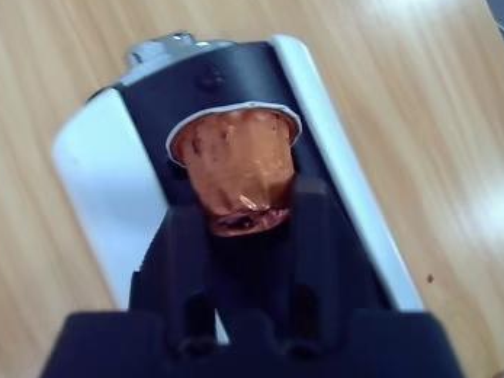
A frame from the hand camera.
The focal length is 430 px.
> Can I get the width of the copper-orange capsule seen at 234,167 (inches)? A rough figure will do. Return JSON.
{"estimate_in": 1}
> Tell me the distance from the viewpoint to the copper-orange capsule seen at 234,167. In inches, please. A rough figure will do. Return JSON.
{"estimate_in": 4}
